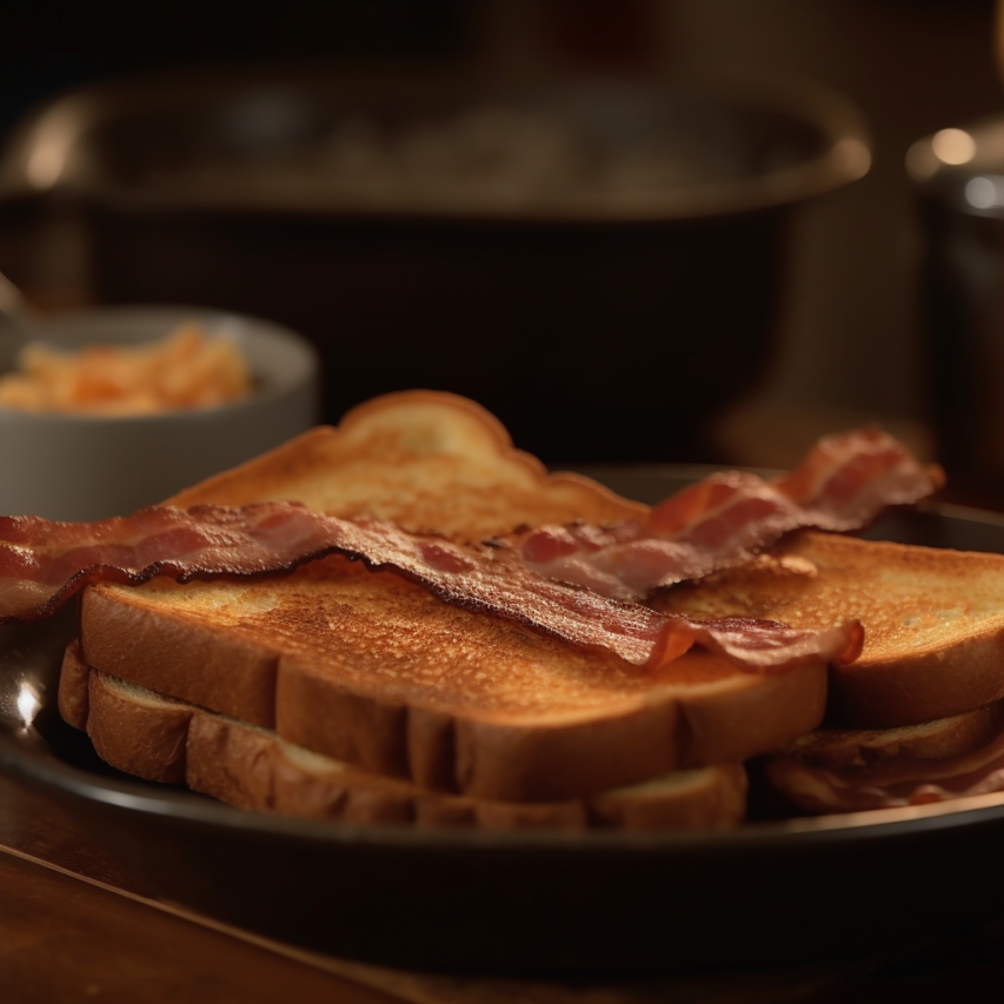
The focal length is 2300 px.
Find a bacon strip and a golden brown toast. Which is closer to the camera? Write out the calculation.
Bacon strip: at (735, 517), depth ≈ 44.3 cm
Golden brown toast: at (429, 646), depth ≈ 39.4 cm
Depths: 39.4 < 44.3
Closer: golden brown toast
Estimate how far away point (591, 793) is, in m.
0.356
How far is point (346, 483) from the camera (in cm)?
49.4
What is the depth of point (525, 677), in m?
0.385
